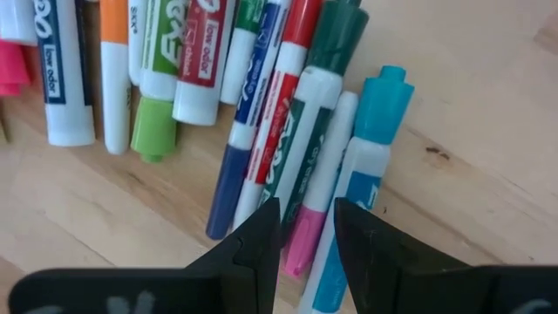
the pink cap at (301, 248) width:
12 millimeters
the pink cap at (301, 248) depth estimate:
124 millimeters
